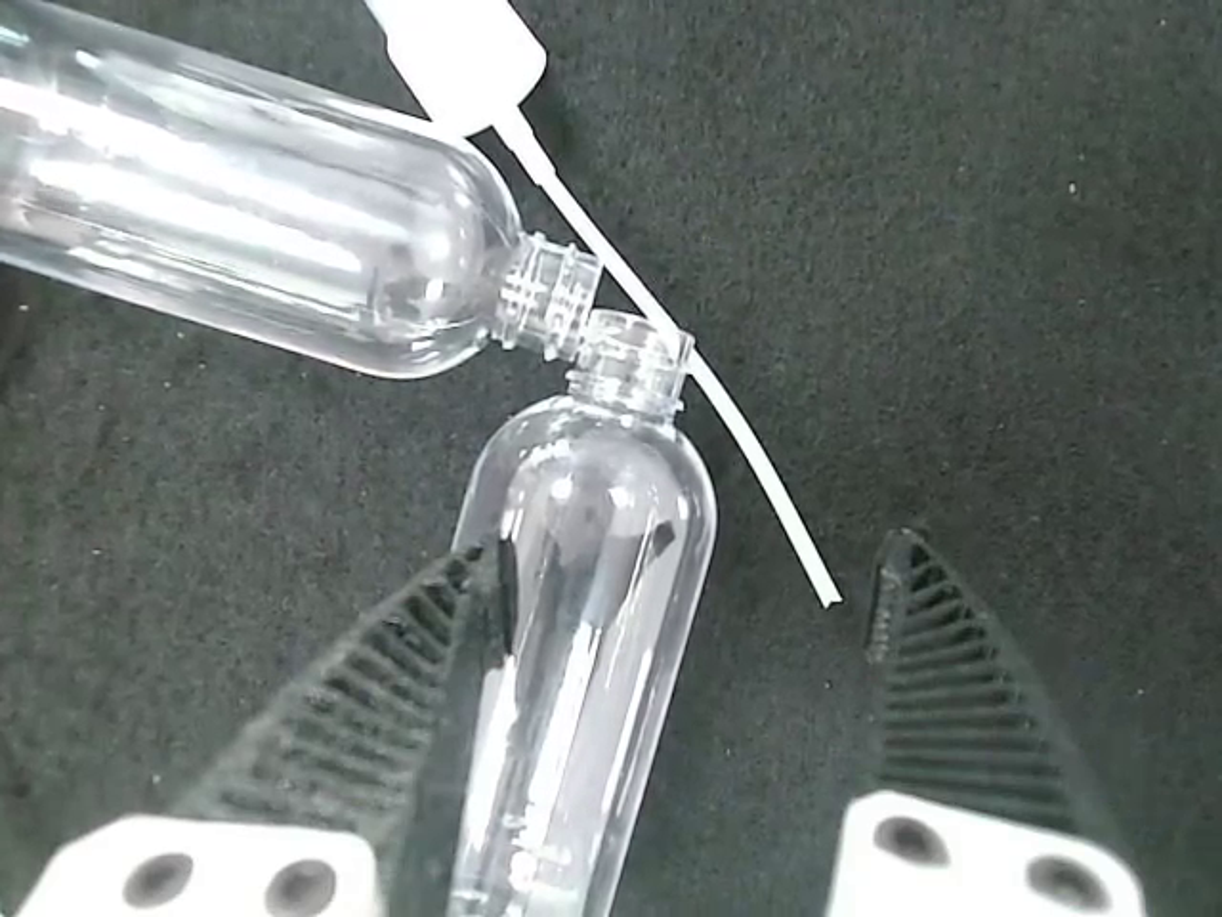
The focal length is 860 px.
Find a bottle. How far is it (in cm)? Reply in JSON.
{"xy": [188, 182], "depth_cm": 13.2}
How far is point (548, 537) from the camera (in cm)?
12.7
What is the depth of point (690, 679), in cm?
17.1
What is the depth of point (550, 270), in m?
0.143
